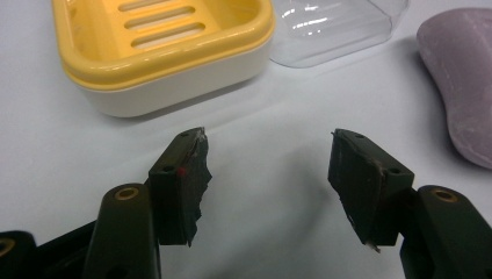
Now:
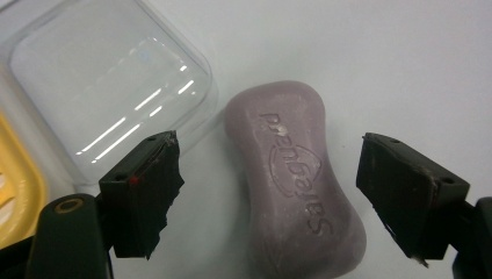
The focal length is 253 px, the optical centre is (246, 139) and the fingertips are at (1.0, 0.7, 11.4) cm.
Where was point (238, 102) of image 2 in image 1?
[452, 14]
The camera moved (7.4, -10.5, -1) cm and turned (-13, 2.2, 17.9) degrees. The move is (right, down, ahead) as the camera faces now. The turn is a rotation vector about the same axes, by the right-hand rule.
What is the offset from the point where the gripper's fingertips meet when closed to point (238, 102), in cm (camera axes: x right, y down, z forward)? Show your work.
Match in image 1: (452, 14)
Lens distortion: small
Corrected for the turn = (452, 14) rotated by (13, -2.2, -17.9) degrees = (408, -132)
Disparity in y = -132 − 102 = -234 px
Pixels from centre = -132 − 139 = -271 px
Depth = (focal length × move down − pixels from centre × move ahead) ÷ disparity = (253 × (-10.5) − (-271) × (-1)) ÷ (-234) = (-2656.5 − 271) ÷ (-234) = -2927.5 ÷ (-234) = 12.5 cm
Right of the camera = (x − centre x) × depth ÷ focal length = (238 − 246) × 12.5 ÷ 253 = -0.4 cm
Down from the camera = (y − centre y) × depth ÷ focal length = (102 − 139) × 12.5 ÷ 253 = -1.8 cm
Offset = (right, down, depth) − fingertips = (-0.4, -1.8, 12.5) − (1.0, 0.7, 11.4) = (-1.4, -2.5, 1.1) cm
Between the fingers? no
